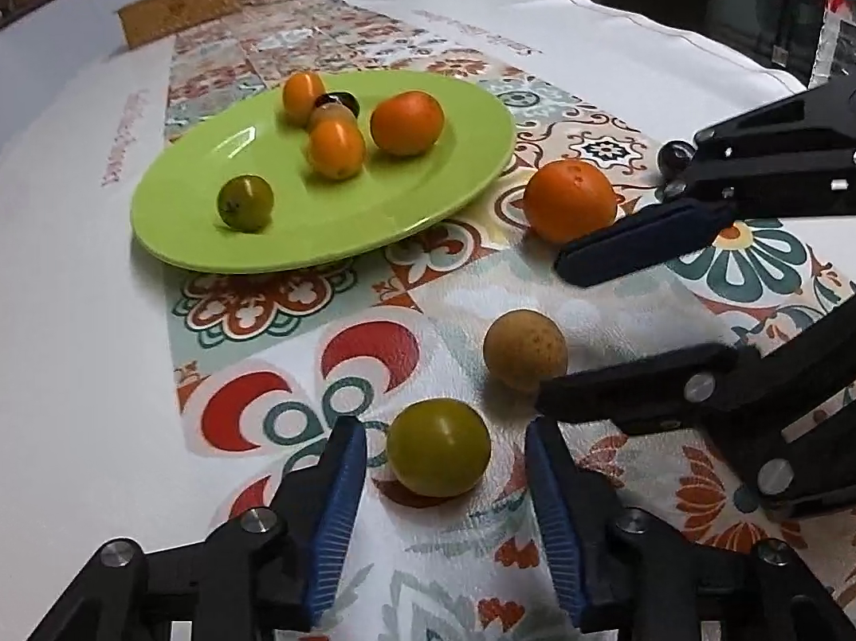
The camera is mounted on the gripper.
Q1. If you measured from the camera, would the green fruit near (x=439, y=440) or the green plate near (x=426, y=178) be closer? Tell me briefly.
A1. The green fruit, I think.

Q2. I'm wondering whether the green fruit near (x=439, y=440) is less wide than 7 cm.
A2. Yes.

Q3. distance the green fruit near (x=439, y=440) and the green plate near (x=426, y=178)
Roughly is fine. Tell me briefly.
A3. ~15 cm

